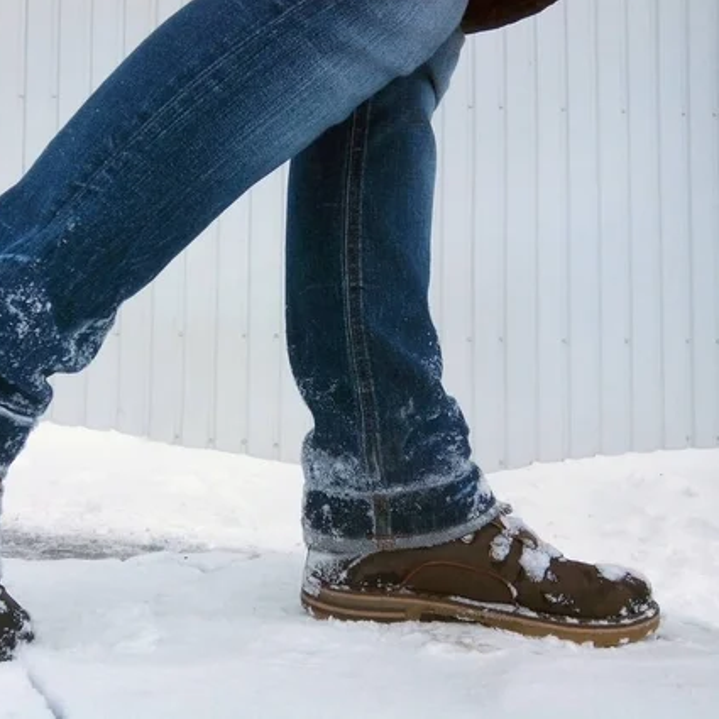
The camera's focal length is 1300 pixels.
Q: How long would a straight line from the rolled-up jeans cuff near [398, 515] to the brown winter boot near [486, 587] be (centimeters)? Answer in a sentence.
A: The Euclidean distance from the rolled-up jeans cuff near [398, 515] to the brown winter boot near [486, 587] measures 9.3cm.
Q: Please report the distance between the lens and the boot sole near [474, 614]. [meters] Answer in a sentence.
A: Looking through the camera, the boot sole near [474, 614] is about 1.082m away.
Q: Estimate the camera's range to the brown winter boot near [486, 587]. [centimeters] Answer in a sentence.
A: The estimated depth of the brown winter boot near [486, 587] from the camera is 108.2cm.
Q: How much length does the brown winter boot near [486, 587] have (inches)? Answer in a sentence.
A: Along its longest axis, the brown winter boot near [486, 587] measures 11.5in.
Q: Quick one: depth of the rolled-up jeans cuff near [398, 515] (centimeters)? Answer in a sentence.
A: The rolled-up jeans cuff near [398, 515] sits 109.8cm from the camera.
